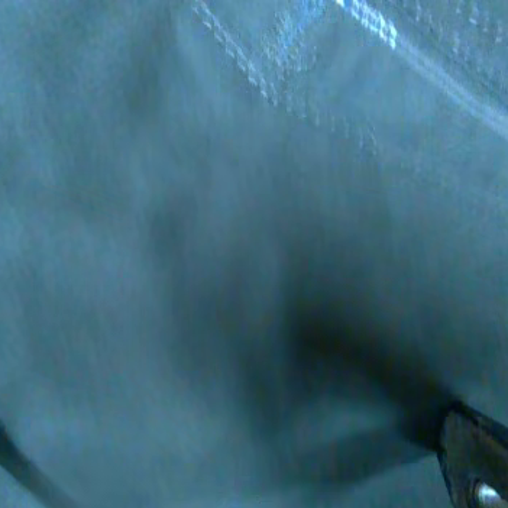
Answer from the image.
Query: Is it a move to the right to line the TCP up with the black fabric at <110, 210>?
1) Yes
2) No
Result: 2) No
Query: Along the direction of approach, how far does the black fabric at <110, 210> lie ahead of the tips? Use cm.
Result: 1.5 centimetres
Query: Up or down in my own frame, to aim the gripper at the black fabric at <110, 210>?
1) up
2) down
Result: 1) up
